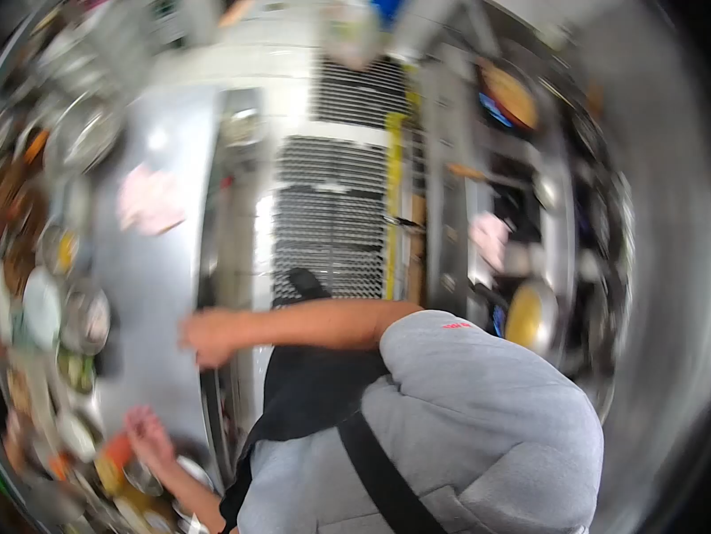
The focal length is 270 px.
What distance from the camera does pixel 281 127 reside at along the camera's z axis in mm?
1281

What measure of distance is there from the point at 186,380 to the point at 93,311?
0.931 ft

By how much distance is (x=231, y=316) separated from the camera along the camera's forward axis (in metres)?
0.397

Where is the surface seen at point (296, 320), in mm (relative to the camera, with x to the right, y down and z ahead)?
(-84, 76, 378)

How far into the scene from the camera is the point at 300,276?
135.4 cm

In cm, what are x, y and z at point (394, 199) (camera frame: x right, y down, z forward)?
(20.8, -35.0, 140.0)

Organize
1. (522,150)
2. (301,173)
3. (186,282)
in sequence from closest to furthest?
(186,282) → (522,150) → (301,173)

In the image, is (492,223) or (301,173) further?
(301,173)

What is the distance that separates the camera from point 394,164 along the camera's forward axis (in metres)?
1.399

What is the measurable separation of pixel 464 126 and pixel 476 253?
415 mm

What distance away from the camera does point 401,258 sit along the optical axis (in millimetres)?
1392

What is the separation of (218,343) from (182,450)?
431 mm

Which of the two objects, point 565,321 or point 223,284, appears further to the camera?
point 223,284

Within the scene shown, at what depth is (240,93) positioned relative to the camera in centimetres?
72.6

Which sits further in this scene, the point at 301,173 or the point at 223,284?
the point at 301,173

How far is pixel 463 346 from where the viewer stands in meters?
0.234

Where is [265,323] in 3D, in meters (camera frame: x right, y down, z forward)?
(-0.131, 0.084, 0.381)

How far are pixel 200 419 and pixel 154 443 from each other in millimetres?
164

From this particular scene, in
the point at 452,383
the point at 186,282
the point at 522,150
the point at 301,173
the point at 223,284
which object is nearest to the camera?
the point at 452,383

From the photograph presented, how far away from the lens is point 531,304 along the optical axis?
714 millimetres

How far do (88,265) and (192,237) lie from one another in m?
0.292

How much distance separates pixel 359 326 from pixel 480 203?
0.579 m

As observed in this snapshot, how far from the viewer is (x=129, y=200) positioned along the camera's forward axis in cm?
43.2
